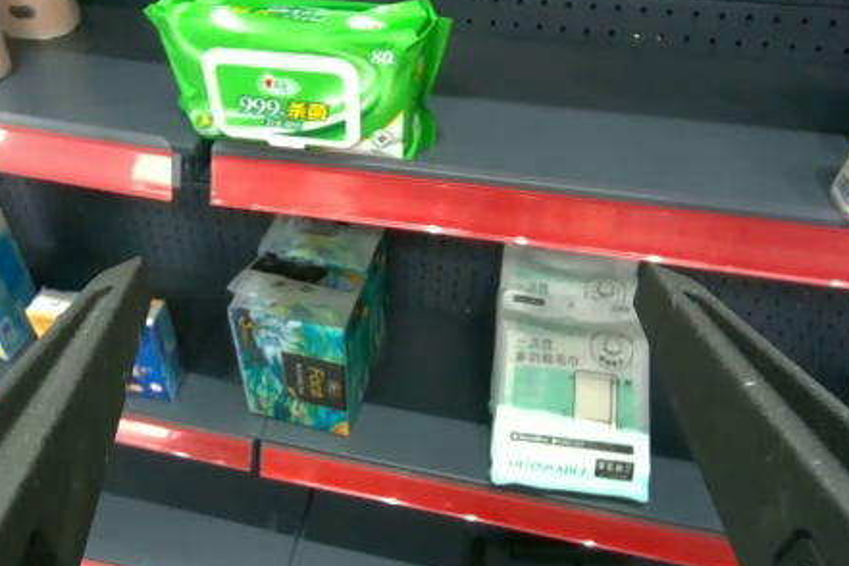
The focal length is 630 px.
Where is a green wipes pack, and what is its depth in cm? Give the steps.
Pixel: (295, 72)
Edges: (171, 65), (436, 80)
Size in the image = sqrt((436 - 171)^2 + (80 - 65)^2) = 265 px
Real size: about 19.0 cm
Distance = focal length * real size / size in the image = 630 * 19.0 / 265 = 45.2 cm
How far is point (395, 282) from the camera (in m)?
0.892
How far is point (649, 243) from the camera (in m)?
0.445
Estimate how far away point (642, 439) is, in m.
0.697
